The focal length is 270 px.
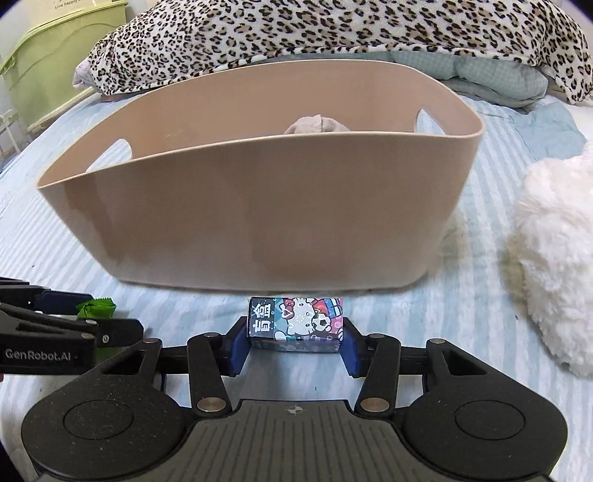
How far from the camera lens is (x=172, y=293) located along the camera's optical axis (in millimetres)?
195

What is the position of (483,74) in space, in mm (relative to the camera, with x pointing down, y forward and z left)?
(-391, 379, -397)

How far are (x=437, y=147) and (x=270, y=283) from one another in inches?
4.73

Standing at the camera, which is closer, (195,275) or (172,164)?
(172,164)

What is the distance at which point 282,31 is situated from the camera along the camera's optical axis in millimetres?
431

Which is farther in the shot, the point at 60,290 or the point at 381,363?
the point at 60,290

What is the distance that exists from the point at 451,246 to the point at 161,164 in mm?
203

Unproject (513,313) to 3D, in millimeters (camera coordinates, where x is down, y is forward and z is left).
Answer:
(37, 150, -157)

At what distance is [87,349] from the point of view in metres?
0.100

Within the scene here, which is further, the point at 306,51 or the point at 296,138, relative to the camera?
the point at 306,51

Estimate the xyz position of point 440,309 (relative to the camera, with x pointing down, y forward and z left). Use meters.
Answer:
(0.032, 0.165, -0.097)

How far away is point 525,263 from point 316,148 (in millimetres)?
140

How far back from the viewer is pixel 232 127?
276mm

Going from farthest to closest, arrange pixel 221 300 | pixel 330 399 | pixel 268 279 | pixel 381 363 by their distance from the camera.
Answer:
pixel 221 300 → pixel 268 279 → pixel 330 399 → pixel 381 363

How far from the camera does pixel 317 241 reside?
13.6cm

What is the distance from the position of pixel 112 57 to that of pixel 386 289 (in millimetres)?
965

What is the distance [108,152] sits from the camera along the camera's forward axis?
0.377 metres

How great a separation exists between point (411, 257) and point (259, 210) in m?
0.087

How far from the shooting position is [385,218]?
0.122 metres

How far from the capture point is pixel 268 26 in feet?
1.398

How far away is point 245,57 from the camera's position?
49.9 centimetres

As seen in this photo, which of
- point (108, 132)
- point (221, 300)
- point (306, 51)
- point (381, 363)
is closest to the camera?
point (381, 363)
